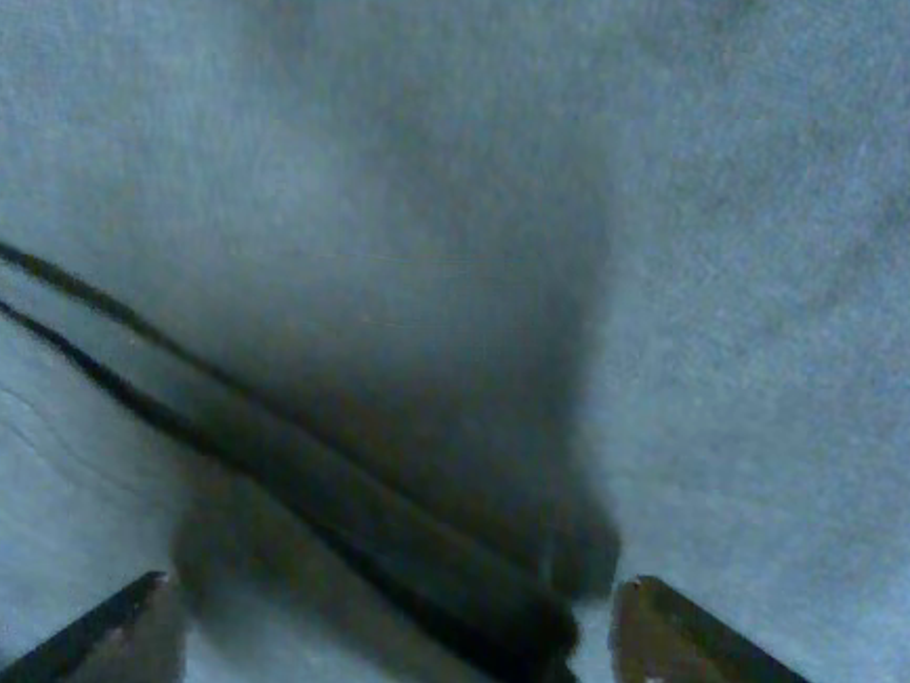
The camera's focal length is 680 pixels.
Which side of the fingers is the grey garment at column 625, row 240 on, and how far over? Measure in millimeters. Answer: 27 to the right
Tell me whether the hand should shift up or down, as the wrist camera sees it, to point at the grey garment. Answer: up
Given the gripper's current pointing direction, how far ahead of the fingertips is the grey garment? Measure in millimeters. Leave out the unit. Answer: 7
